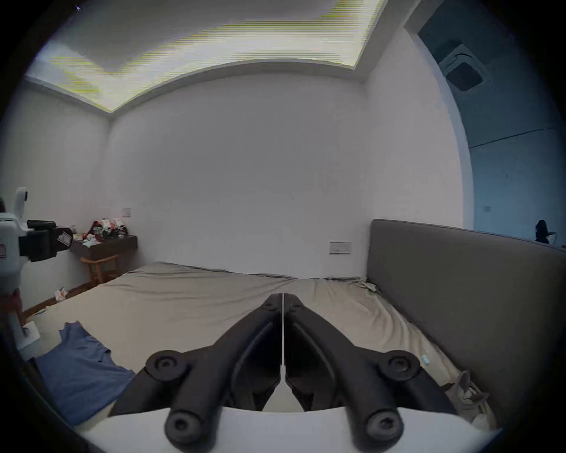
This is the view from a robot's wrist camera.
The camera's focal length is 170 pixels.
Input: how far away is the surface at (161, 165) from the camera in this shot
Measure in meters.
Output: 1.286
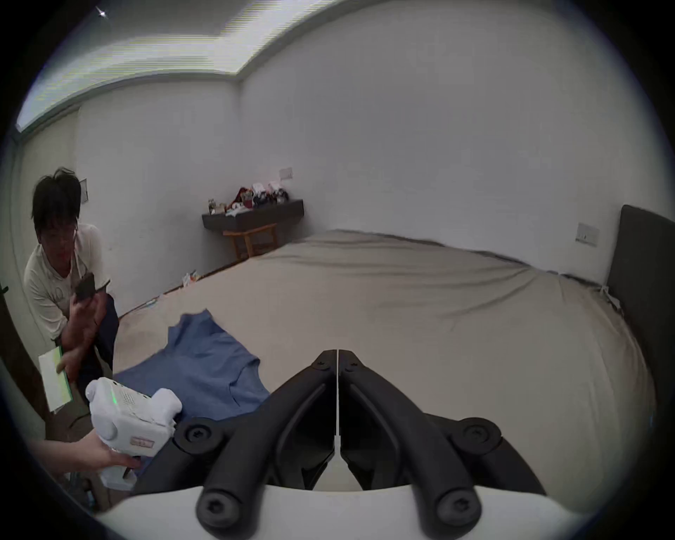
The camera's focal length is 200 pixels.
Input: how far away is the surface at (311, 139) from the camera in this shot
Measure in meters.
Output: 1.337
